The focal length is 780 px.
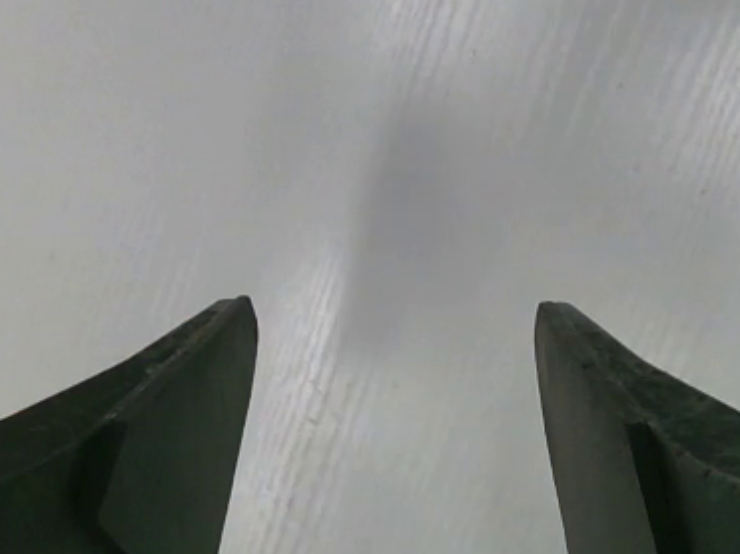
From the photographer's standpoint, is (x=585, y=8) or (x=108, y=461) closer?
(x=108, y=461)

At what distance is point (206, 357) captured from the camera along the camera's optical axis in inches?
4.70

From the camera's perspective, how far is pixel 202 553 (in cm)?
12.0

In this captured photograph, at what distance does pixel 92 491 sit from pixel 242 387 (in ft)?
0.202

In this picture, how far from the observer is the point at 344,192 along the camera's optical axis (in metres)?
0.249

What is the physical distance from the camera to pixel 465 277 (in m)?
0.248

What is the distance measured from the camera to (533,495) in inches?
9.96

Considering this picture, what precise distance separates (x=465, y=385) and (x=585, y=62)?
0.358 ft

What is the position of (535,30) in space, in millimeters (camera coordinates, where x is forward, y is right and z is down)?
(238, 52, -77)

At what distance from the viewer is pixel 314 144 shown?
0.248 m

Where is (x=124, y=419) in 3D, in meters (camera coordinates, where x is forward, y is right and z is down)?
(0.092, -0.028, 0.016)

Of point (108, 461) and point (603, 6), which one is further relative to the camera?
point (603, 6)

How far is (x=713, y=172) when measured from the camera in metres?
0.236

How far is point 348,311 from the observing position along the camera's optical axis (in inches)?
9.95

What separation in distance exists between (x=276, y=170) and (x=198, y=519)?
0.492ft

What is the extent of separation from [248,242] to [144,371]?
0.486ft

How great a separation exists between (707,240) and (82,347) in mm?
204

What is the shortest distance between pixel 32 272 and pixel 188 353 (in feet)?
0.558

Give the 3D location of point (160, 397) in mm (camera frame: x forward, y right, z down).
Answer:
(100, -26, 15)

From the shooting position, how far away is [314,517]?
261mm

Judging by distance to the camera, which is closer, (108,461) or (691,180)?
(108,461)
